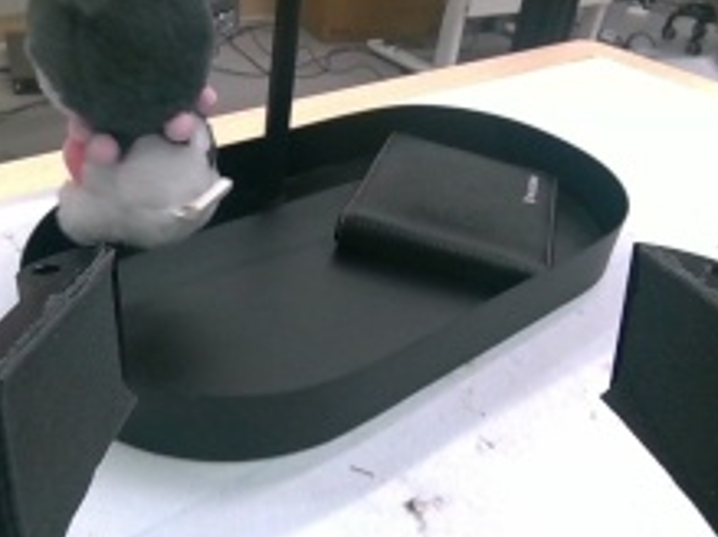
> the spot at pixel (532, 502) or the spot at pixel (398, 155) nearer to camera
spot at pixel (532, 502)
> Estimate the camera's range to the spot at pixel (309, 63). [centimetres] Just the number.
242.6
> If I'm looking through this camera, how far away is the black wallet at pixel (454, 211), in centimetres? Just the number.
35.1
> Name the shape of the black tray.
An elongated oval with rounded ends
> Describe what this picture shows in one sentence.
A black wallet lies in a black tray on a white tabletop, with a grey and white plush toy hanging at the upper left and dark gripper fingers at both sides.
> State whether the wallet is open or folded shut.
The wallet is folded shut.
